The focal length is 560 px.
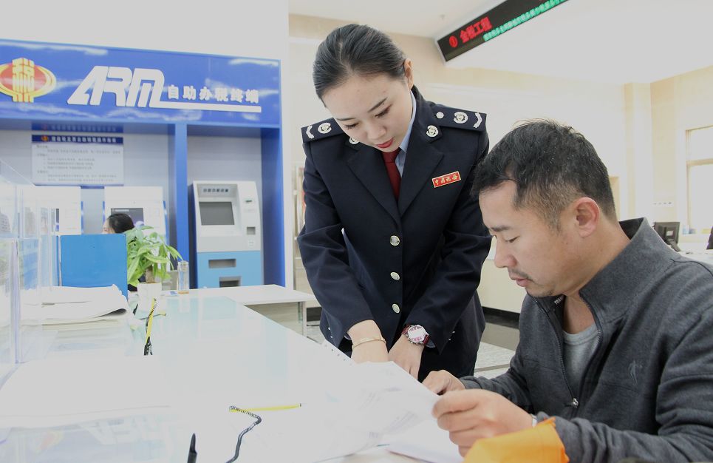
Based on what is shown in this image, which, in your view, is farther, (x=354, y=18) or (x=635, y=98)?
(x=635, y=98)

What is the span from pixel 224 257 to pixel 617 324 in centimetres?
412

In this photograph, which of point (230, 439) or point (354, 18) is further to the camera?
point (354, 18)

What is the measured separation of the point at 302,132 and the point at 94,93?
3.33 meters

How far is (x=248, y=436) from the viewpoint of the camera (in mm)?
872

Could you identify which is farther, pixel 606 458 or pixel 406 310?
pixel 406 310

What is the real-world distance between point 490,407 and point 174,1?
15.7 ft

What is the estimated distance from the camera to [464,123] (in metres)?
1.45

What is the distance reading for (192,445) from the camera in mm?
802

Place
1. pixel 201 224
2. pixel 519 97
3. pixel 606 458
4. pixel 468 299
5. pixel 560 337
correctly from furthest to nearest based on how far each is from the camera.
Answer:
pixel 519 97 → pixel 201 224 → pixel 468 299 → pixel 560 337 → pixel 606 458

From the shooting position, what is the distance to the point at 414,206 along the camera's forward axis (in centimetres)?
143

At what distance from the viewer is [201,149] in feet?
16.5

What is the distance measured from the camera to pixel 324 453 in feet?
2.57

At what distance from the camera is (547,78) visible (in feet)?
26.2

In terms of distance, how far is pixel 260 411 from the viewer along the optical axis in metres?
1.00

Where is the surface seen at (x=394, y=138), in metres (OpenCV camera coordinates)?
(0.09, -0.22, 1.35)

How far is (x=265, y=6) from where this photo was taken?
4.87 meters

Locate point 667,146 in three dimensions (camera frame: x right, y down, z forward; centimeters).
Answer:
(474, -130, 860)

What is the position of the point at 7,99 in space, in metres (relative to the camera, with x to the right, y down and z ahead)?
(-2.54, -0.96, 4.10)

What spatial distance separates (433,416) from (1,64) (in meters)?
4.53

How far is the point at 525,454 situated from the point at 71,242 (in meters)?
2.24

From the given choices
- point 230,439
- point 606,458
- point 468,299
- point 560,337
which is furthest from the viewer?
point 468,299

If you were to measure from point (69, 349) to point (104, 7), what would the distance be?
3882 mm
